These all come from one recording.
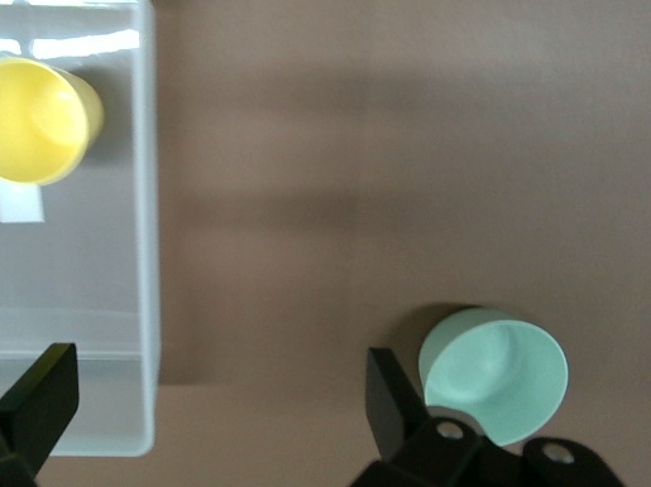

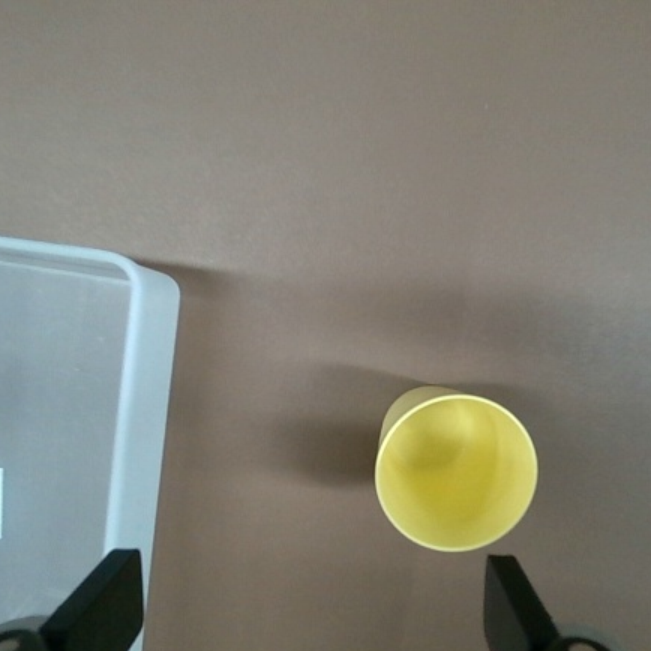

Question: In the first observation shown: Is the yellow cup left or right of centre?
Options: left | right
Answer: left

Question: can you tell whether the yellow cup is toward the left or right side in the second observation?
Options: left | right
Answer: right

